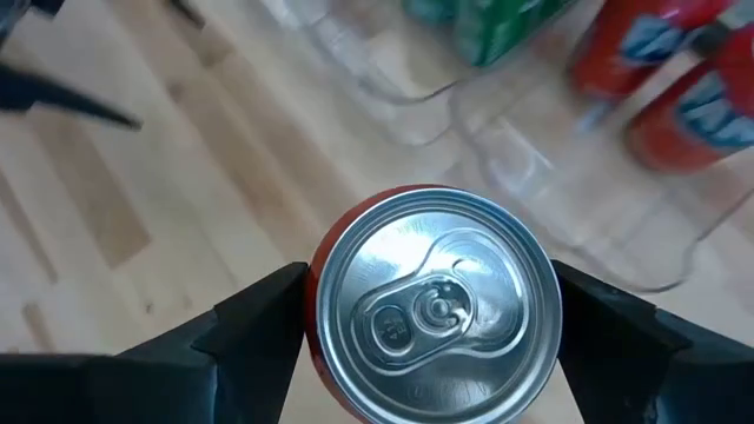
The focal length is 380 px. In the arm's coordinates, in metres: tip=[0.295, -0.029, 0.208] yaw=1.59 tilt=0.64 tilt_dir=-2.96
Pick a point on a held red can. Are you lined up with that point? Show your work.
Held red can: pixel (435, 309)
Where the gripper would land if lowered vertically: (420, 279)
Offset right in the picture ≈ 0.004 m
Offset up in the picture ≈ -0.009 m
Picture right, in the arm's axes = (cos(yaw), sin(yaw)) = (cos(1.59), sin(1.59)) = (-0.019, 1.000)
Picture up, in the arm's axes = (-sin(yaw), cos(yaw)) = (-1.000, -0.019)
Move = offset right × picture right + offset up × picture up = 0.004 × (-0.019, 1.000) + (-0.009) × (-1.000, -0.019) = (0.009, 0.004) m
Goal = tip + move = (0.295, -0.029) + (0.009, 0.004) = (0.304, -0.025) m
Distance to move = √(0.009² + 0.004²) = 0.010 m
Lined up (within 0.02 m)? 0.010 < 0.02, so yes
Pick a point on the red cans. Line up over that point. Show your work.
Red cans: pixel (705, 108)
Where the gripper would land if lowered vertically: (420, 279)
Offset right in the picture ≈ 0.175 m
Offset up in the picture ≈ 0.114 m
Picture right, in the arm's axes = (cos(yaw), sin(yaw)) = (cos(1.59), sin(1.59)) = (-0.019, 1.000)
Picture up, in the arm's axes = (-sin(yaw), cos(yaw)) = (-1.000, -0.019)
Move = offset right × picture right + offset up × picture up = 0.175 × (-0.019, 1.000) + 0.114 × (-1.000, -0.019) = (-0.117, 0.173) m
Goal = tip + move = (0.295, -0.029) + (-0.117, 0.173) = (0.178, 0.144) m
Distance to move = √((-0.117)² + 0.173²) = 0.209 m
Already lined up (within 0.02 m)? 0.209 ≥ 0.02, so no
